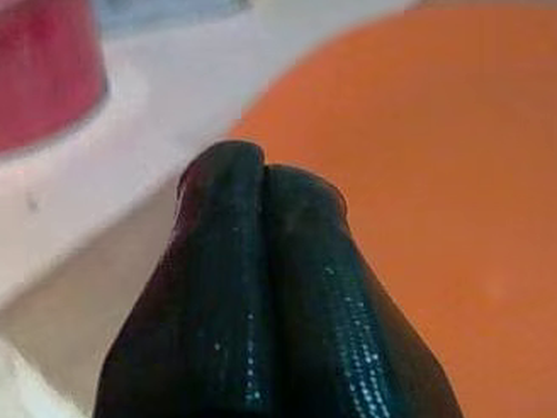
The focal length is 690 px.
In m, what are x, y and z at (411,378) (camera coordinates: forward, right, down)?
(0.065, 0.012, 0.015)

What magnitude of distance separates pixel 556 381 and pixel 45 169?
0.242m

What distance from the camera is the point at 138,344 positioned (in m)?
0.067

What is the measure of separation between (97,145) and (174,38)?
12.2 centimetres

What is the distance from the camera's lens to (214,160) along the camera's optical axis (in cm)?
9.4

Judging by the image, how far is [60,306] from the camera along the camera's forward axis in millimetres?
245

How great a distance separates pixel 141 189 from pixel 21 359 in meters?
0.095

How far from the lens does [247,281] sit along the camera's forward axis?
0.068m

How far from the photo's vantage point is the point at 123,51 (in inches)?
16.77

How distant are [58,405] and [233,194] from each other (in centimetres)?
15.5

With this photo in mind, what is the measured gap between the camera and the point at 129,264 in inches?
10.06

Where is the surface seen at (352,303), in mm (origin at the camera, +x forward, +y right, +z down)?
(68, 7, 9)

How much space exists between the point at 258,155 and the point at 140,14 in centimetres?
37.3

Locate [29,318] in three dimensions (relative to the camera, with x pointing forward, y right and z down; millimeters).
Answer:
(243, -90, 40)

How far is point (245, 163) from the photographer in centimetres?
9.1

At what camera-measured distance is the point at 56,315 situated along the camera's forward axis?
9.51 inches

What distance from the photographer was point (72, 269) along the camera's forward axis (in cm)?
26.0

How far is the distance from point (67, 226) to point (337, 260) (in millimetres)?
233
